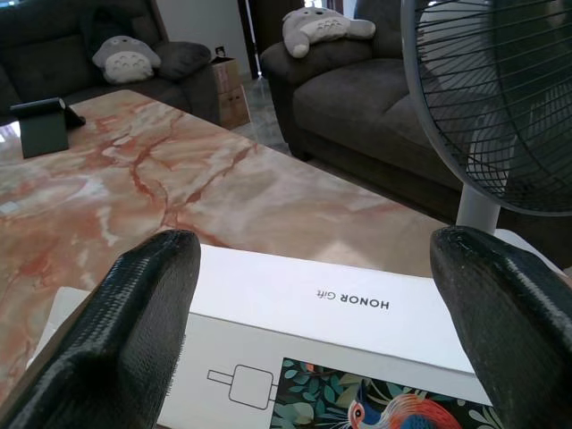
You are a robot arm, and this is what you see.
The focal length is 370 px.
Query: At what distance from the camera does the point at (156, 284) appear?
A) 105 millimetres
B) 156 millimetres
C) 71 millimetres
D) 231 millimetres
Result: C)
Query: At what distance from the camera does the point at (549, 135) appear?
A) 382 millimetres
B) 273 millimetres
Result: B)
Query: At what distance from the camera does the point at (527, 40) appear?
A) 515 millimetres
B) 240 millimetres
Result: B)
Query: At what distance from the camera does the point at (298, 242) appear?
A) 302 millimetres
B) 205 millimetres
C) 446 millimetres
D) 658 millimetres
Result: A)
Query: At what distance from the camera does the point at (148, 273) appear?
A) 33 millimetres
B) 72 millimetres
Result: B)
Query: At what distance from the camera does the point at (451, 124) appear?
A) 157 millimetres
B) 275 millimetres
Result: B)
